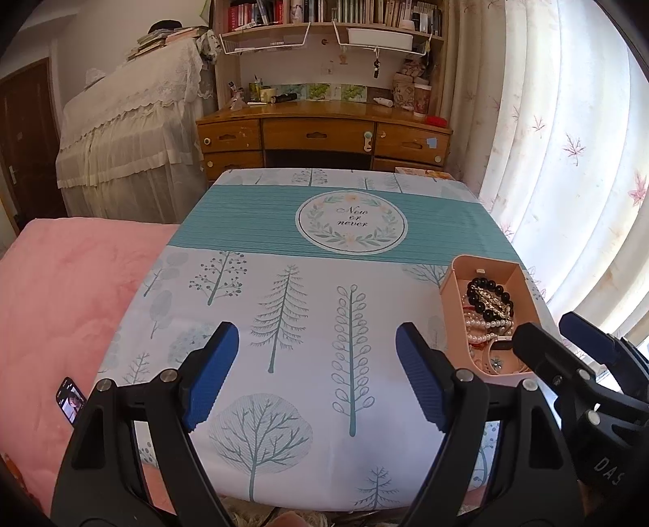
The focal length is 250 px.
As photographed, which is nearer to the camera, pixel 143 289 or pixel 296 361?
pixel 296 361

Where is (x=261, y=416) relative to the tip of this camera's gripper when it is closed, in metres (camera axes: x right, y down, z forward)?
(-0.055, 0.123, 0.071)

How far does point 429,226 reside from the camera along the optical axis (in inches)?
16.98

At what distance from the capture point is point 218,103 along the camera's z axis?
112.6 cm

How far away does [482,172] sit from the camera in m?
0.741

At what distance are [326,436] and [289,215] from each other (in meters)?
0.365

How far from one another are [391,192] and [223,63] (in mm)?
1244

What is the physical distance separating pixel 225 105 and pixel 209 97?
0.371 ft

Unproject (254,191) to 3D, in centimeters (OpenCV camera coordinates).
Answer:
(-14.0, -14.0, 52.7)

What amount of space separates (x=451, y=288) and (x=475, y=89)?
957 millimetres

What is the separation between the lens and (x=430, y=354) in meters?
0.084

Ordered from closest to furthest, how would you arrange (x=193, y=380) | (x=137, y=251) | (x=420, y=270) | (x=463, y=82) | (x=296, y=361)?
(x=193, y=380) < (x=296, y=361) < (x=420, y=270) < (x=137, y=251) < (x=463, y=82)

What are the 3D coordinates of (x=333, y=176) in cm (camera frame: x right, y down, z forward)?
(3.8, -18.9, 58.1)

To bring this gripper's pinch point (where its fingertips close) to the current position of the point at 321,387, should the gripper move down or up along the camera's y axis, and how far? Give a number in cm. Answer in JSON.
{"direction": "down", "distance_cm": 9.9}

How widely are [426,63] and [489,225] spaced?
3.851ft

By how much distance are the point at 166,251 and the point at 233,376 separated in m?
0.267

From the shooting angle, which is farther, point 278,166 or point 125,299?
point 278,166

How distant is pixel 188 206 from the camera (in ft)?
3.974

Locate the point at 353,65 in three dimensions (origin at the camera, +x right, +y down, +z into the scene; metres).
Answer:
(0.217, -1.127, 1.153)

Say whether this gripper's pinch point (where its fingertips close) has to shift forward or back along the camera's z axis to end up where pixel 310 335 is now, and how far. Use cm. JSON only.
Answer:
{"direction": "forward", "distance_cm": 14.3}

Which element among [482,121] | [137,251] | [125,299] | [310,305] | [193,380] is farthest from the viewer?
[482,121]

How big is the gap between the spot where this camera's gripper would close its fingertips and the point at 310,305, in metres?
0.178

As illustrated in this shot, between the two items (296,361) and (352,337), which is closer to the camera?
(296,361)

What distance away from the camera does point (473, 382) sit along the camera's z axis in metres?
0.064

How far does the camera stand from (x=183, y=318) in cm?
28.4

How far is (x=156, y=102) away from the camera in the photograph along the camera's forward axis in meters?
0.898

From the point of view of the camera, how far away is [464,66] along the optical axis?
69.4cm
